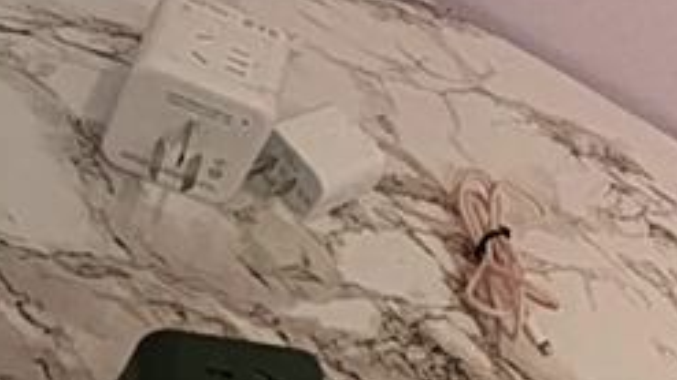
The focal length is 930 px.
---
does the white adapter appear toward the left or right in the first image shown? left
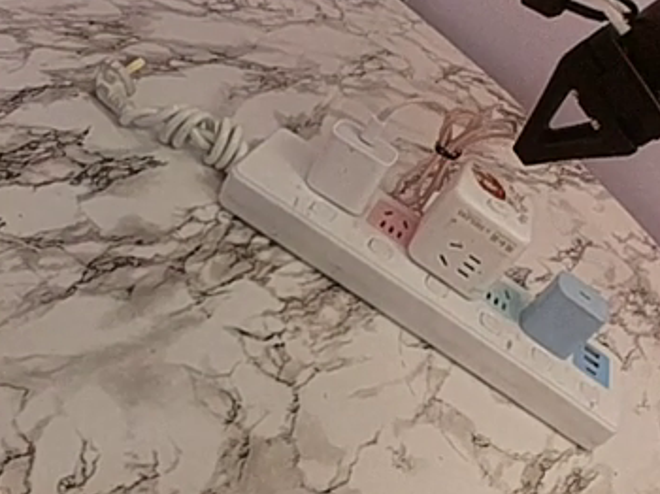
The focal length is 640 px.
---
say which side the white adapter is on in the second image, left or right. right
